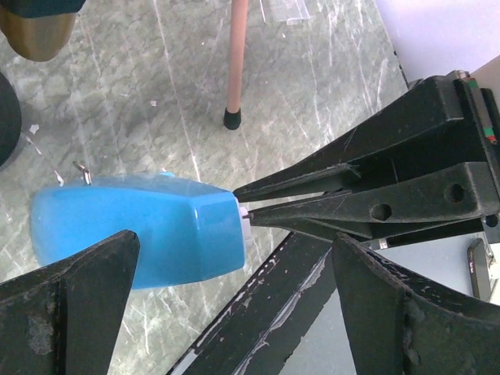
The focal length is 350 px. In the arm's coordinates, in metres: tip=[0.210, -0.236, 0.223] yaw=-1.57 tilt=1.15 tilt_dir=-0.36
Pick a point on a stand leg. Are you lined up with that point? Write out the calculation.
Stand leg: pixel (234, 121)
Where the gripper would land if it went straight down: (215, 238)
Gap right in the picture ≈ 0.134 m
Gap up in the picture ≈ 0.136 m
Picture right, in the arm's axes = (cos(yaw), sin(yaw)) = (cos(-1.57), sin(-1.57)) = (0.001, -1.000)
Picture up, in the arm's axes = (-sin(yaw), cos(yaw)) = (1.000, 0.001)
Move = gap right × picture right + gap up × picture up = 0.134 × (0.001, -1.000) + 0.136 × (1.000, 0.001) = (0.136, -0.134) m
New position = tip + move = (0.210, -0.236) + (0.136, -0.134) = (0.346, -0.370) m
Distance to move = √(0.136² + (-0.134)²) = 0.191 m
Lined up (within 0.02 m)? 0.191 ≥ 0.02, so no
